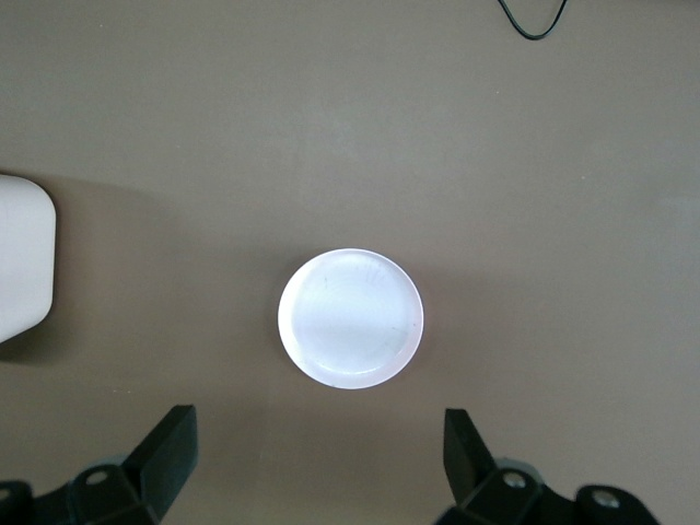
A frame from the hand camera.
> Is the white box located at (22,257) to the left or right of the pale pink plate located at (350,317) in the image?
Left
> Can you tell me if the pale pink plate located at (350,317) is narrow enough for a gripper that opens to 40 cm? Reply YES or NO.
YES
